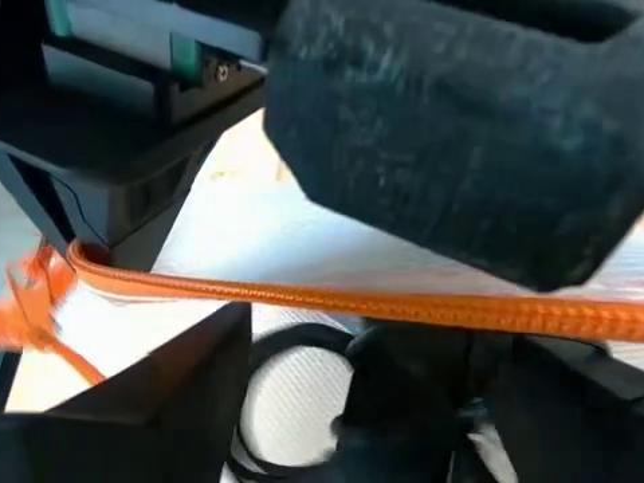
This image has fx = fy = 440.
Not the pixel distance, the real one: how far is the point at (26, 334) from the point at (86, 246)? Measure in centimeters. 4.9 centimeters
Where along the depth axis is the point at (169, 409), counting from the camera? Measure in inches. 2.4 inches
